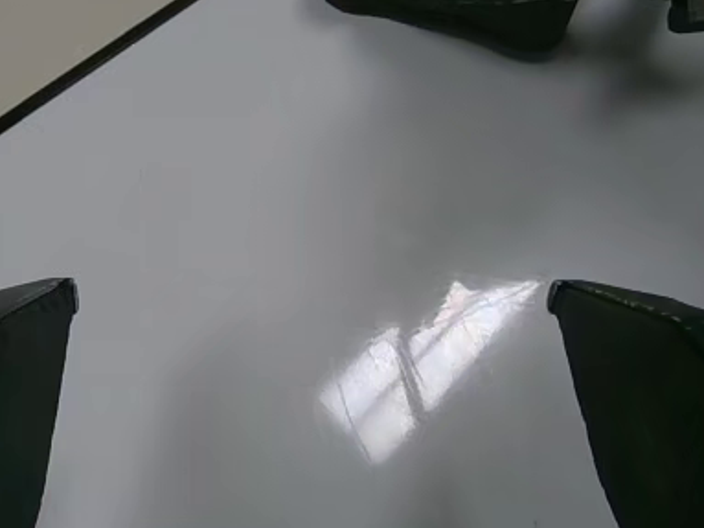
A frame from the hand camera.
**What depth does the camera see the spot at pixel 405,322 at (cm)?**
Approximately 17 cm

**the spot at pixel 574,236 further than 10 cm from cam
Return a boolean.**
True

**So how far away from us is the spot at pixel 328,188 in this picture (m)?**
Approximately 0.19 m

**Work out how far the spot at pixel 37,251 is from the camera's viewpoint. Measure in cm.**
Approximately 17 cm

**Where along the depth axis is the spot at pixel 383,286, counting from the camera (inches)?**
Approximately 7 in

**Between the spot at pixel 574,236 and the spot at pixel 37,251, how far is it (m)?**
Approximately 0.13 m

